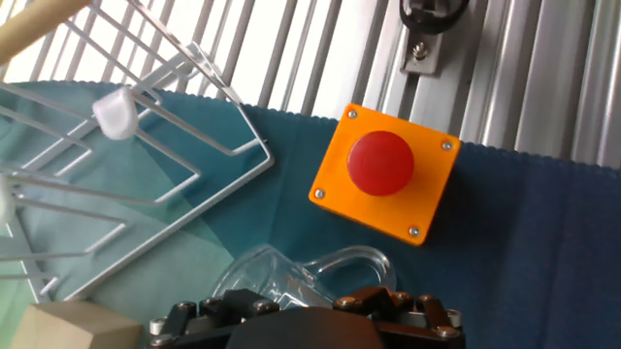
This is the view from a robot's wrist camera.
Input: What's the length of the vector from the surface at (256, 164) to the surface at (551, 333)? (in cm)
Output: Measured point to point, the surface at (256, 164) and the surface at (551, 333) are 24.0 cm apart.
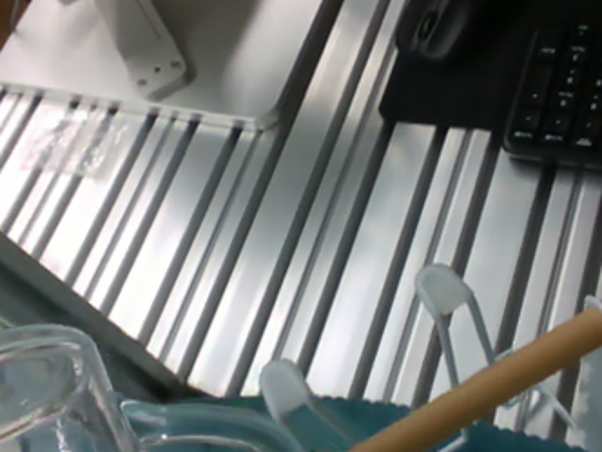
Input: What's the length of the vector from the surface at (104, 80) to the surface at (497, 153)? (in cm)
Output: Measured point to point, the surface at (104, 80) and the surface at (497, 153) are 33.0 cm apart.
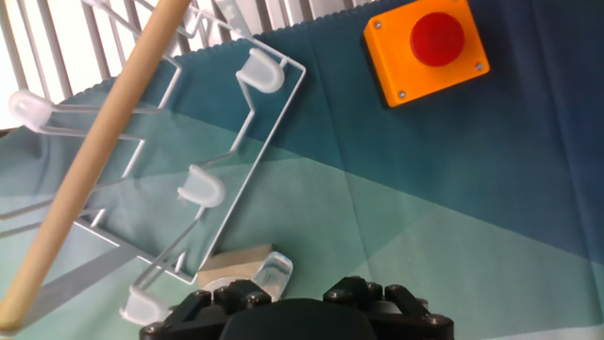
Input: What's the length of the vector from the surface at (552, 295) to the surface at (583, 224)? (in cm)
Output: Measured point to point, the surface at (552, 295) and the surface at (583, 224) are 7.5 cm apart.
